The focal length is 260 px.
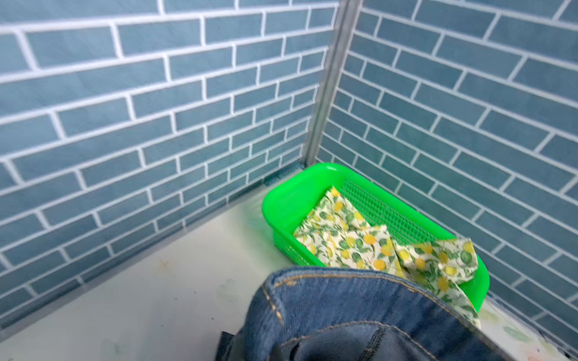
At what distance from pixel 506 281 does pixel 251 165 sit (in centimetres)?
60.9

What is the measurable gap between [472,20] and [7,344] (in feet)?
2.927

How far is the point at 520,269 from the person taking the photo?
1.968 feet

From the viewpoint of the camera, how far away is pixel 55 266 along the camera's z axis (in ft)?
1.224

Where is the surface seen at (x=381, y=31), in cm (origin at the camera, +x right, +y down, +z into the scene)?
(18.7, -29.0, 59.3)

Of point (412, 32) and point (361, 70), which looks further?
point (361, 70)

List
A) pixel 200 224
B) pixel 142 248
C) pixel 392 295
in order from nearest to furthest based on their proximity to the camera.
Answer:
pixel 392 295, pixel 142 248, pixel 200 224

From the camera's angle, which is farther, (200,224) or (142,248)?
(200,224)

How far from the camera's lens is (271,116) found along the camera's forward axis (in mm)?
639

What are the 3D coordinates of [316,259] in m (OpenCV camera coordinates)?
(0.041, 0.123, 0.445)

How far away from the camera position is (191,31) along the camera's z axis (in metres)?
0.374

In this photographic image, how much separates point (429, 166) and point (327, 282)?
1.952 feet

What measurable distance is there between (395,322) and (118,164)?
0.405 metres

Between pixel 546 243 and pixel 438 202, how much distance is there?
0.586 ft

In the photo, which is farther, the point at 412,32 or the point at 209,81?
the point at 412,32

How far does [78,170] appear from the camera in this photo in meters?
0.333

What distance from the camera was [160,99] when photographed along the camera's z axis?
15.18 inches

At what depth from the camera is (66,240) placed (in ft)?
1.207

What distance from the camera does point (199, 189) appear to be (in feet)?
1.843

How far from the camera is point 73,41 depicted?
267 millimetres

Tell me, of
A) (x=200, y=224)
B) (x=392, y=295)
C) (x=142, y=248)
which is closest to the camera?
(x=392, y=295)

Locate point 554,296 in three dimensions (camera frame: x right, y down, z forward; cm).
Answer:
(50.8, 21.0, 57.8)

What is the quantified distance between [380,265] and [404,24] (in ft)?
1.496
